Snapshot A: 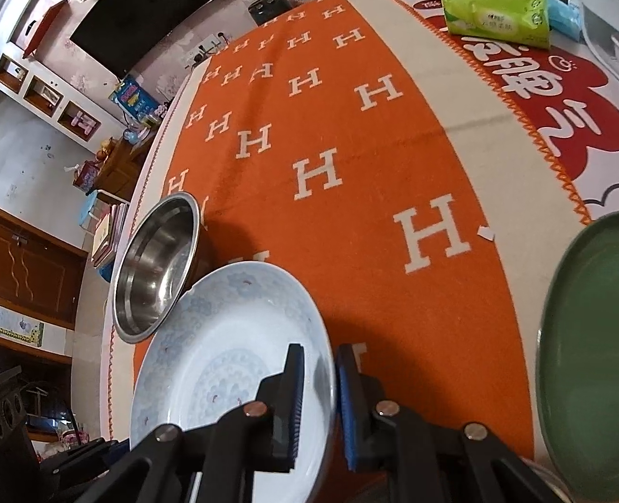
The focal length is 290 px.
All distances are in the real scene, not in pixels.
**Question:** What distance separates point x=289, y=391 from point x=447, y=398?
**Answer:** ~10.9 centimetres

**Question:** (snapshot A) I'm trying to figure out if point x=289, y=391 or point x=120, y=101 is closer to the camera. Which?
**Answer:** Point x=289, y=391

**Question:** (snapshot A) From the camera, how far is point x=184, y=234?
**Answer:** ~28.6 centimetres

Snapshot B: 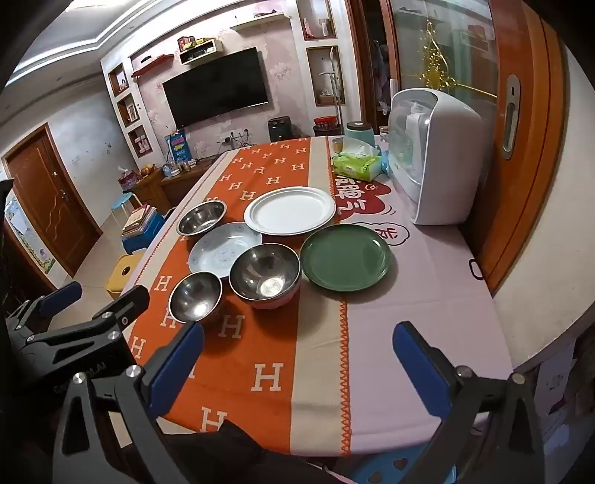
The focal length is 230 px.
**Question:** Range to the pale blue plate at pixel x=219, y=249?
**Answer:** ~51.8 centimetres

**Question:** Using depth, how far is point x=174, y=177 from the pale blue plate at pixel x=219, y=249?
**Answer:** ~221.4 centimetres

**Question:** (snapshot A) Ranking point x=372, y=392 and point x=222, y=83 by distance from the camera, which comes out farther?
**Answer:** Point x=222, y=83

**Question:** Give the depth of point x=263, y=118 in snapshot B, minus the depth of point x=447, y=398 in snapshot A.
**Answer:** 187.9 centimetres

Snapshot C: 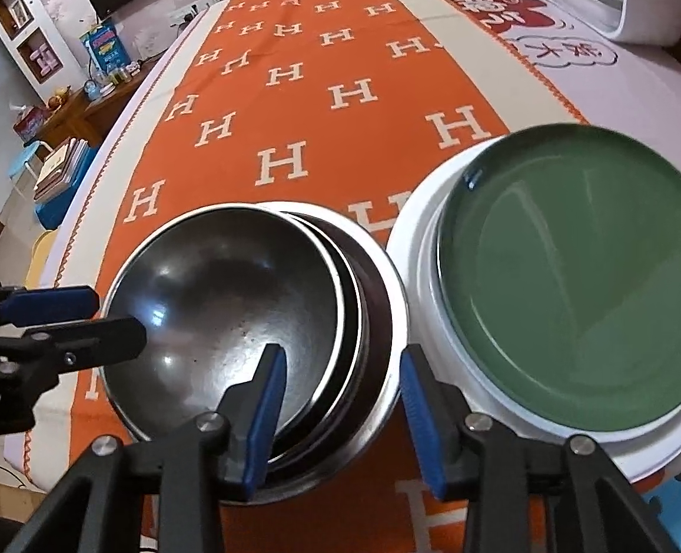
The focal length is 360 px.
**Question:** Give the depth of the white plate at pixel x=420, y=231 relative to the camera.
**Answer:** ~19.8 centimetres

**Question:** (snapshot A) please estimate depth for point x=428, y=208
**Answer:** ~18.9 centimetres

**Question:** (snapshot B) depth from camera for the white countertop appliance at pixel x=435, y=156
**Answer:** ~33.1 centimetres

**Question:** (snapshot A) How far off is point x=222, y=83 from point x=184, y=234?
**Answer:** ~35.8 centimetres

